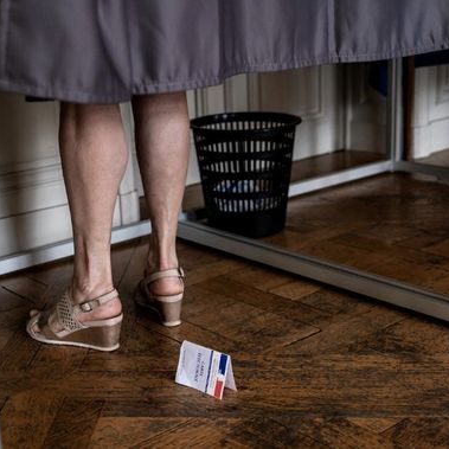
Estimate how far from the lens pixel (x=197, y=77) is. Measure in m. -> Approximately 1.85 m.
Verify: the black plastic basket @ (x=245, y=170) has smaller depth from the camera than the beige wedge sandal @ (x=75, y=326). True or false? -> False.
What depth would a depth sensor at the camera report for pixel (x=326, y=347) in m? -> Approximately 2.20 m.
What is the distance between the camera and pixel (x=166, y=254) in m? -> Approximately 2.33 m.
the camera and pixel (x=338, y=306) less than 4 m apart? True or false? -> True.
